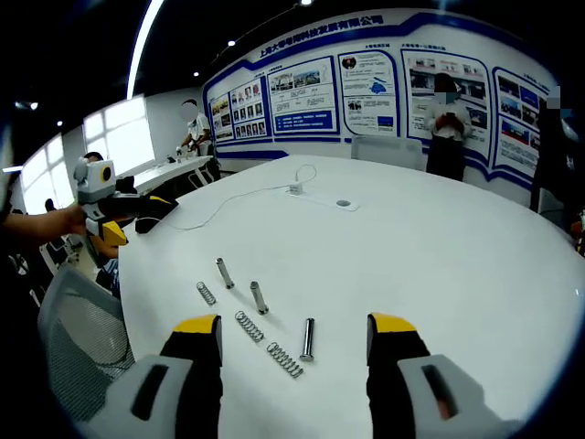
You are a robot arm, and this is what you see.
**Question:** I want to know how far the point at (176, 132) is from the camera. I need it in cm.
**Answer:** 355.7cm or so.

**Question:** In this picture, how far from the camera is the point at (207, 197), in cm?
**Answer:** Looks like 72.5cm.

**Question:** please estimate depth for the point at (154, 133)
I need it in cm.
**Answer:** Roughly 314.6cm.

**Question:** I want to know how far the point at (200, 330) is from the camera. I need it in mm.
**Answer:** That's 77mm.

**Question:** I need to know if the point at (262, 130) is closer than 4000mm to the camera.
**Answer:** Yep

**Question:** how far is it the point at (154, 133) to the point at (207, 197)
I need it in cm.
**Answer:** About 428.7cm apart.

